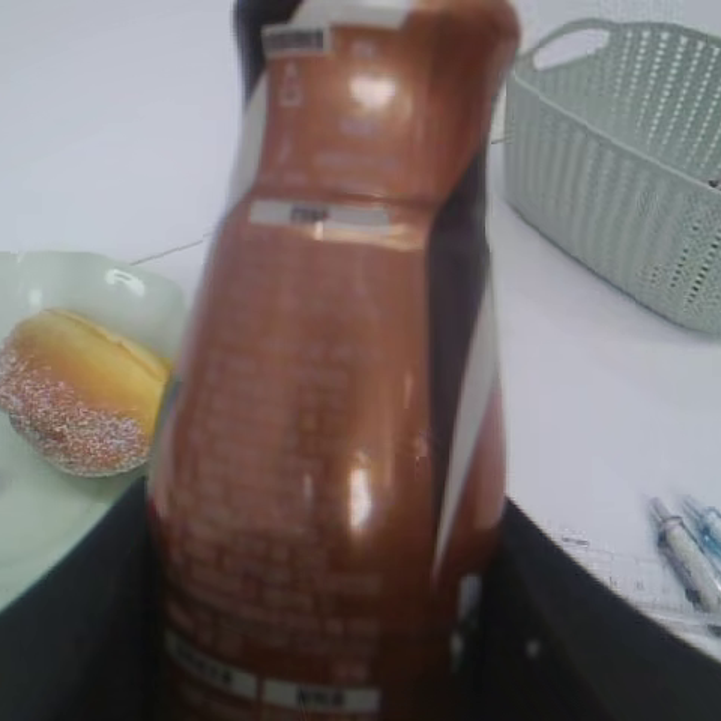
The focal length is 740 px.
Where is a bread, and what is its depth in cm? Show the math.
Location: (80, 389)
Endpoints: (45, 457), (106, 331)
Span in pixels = √((106 - 45)² + (457 - 331)²) = 140 px
Actual span ≈ 6.0 cm
Depth = focal length × actual span / span in pixels = 740 × 6.0 / 140 = 31.7 cm
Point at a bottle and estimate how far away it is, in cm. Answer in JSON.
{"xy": [326, 491], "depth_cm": 8.6}
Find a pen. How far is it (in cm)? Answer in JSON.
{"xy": [708, 589], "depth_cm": 29.6}
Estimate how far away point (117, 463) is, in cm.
31.4
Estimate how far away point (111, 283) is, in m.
0.38
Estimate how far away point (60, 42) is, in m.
0.71
